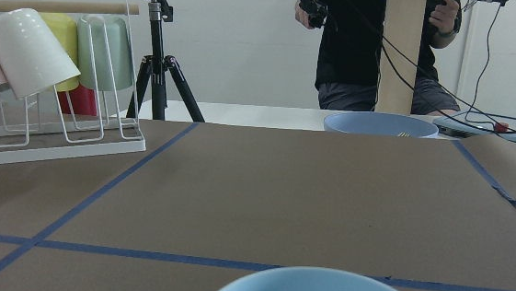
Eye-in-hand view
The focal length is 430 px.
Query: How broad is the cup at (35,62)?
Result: 0.063 m.
